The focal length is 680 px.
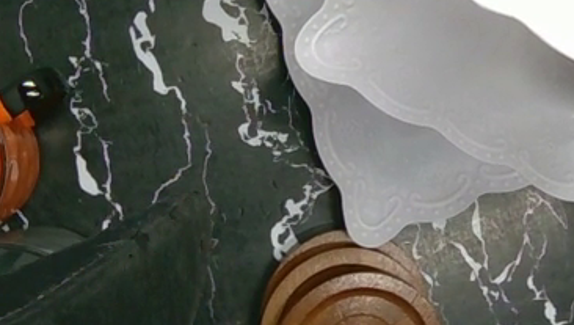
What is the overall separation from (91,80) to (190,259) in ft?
1.034

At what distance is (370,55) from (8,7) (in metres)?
0.239

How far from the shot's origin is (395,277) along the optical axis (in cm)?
42.9

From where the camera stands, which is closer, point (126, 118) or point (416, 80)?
point (416, 80)

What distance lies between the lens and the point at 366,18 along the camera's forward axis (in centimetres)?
30.8

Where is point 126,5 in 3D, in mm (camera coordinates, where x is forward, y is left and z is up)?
(436, 96, 97)

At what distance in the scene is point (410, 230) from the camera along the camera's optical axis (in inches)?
18.08

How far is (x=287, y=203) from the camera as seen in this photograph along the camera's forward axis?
45.0 cm

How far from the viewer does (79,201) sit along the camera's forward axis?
0.439 m

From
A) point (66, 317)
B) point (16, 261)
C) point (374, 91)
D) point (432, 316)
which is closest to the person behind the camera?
point (66, 317)

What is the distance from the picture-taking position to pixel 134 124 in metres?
0.440

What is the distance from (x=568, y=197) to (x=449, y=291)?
0.165 m

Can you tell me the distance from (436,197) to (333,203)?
69 millimetres

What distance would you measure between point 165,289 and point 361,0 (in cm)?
20.8

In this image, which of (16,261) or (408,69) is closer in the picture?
(408,69)

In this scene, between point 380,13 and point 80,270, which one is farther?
point 380,13

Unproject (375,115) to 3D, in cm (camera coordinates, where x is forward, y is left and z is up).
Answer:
(44.1, -5.9, 3.1)

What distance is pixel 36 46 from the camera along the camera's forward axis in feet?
1.420

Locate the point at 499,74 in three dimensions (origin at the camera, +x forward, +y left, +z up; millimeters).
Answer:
(320, -105, 43)

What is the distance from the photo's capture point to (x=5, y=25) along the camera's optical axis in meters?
0.430

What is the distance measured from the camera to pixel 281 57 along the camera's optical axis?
446mm

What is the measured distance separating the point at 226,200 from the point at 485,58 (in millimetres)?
198

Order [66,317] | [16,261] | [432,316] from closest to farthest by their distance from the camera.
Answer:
[66,317]
[16,261]
[432,316]
